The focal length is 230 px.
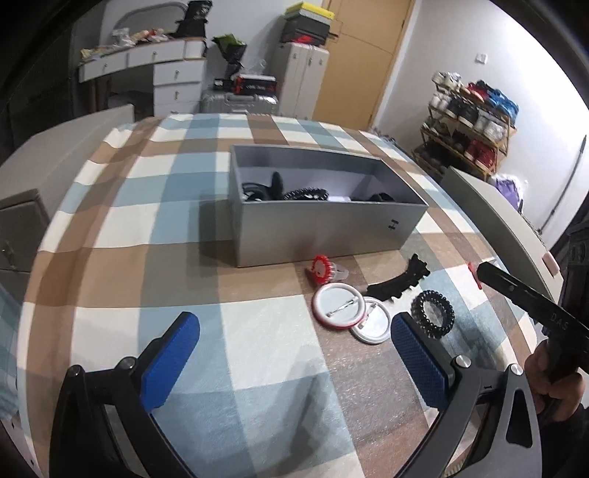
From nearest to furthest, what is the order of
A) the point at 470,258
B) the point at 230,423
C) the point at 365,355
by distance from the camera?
1. the point at 230,423
2. the point at 365,355
3. the point at 470,258

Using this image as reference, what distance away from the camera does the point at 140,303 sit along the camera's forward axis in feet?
0.44

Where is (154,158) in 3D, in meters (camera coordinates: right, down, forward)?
(-0.207, -0.137, 0.268)

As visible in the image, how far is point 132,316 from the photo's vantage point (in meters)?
0.13

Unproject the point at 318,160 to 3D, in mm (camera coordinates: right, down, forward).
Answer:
(25, -99, 231)

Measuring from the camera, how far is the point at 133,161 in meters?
0.25

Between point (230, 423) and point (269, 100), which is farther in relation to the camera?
point (269, 100)

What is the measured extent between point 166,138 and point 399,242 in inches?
15.81

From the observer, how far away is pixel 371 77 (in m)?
1.69

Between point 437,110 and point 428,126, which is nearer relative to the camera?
point 437,110

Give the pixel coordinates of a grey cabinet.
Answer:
(55, 162)

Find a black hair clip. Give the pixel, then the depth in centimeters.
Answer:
[399,281], 19.2 centimeters

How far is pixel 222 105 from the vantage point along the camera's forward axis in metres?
1.06

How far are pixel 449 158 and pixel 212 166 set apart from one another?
1672mm

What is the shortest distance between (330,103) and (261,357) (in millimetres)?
2334

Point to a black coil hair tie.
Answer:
(432, 312)

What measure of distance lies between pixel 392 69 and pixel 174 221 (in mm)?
2578

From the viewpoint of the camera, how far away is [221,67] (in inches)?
50.49

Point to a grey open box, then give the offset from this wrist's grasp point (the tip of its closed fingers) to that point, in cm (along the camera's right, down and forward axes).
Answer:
(323,224), offset (2.2, -5.5, 3.8)

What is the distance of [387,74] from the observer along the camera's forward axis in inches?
65.45

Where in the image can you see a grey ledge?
(493,210)

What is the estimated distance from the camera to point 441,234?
0.957 ft

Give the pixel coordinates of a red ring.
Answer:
(322,270)
